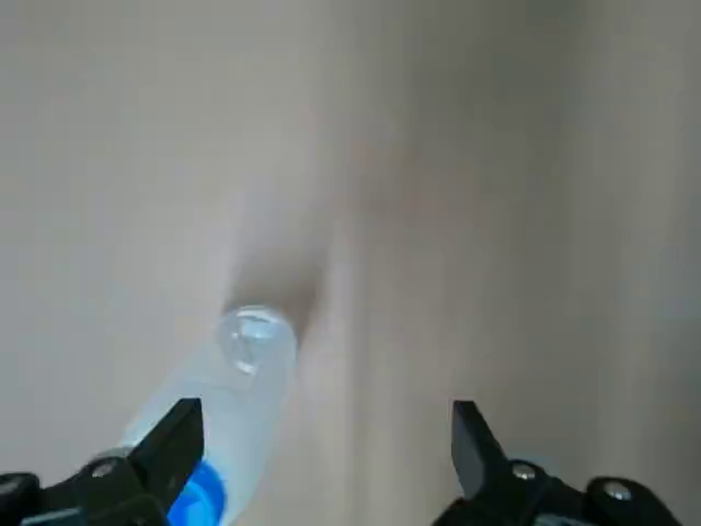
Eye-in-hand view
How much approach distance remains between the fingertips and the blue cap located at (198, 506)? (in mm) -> 53 millimeters from the fingertips.
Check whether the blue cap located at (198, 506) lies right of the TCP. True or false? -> False.
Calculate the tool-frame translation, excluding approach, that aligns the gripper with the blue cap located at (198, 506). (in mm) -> Go 73 millimeters left and 81 millimeters down.
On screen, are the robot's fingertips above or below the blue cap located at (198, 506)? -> In the photo, the robot's fingertips are above the blue cap located at (198, 506).
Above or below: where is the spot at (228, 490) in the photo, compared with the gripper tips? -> The spot at (228, 490) appears below the gripper tips in the photo.
